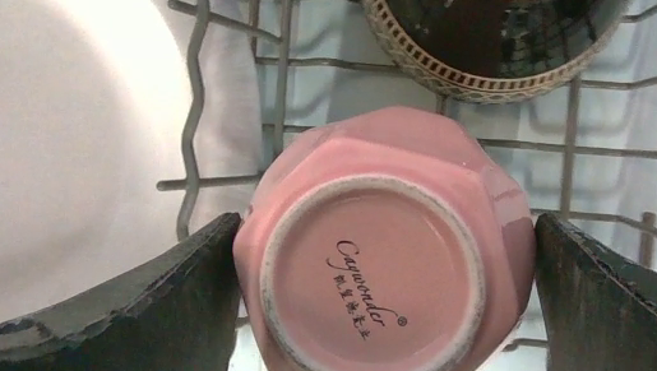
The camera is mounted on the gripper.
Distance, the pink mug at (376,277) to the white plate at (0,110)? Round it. That's roughly 12 cm.
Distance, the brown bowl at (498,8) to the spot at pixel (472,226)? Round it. That's roughly 9 cm.
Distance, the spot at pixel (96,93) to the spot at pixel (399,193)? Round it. That's roughly 12 cm.
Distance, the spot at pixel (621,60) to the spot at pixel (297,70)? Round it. That's roughly 14 cm.
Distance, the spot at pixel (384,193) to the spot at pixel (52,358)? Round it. That's roughly 6 cm.
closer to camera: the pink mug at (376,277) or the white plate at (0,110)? That would be the pink mug.
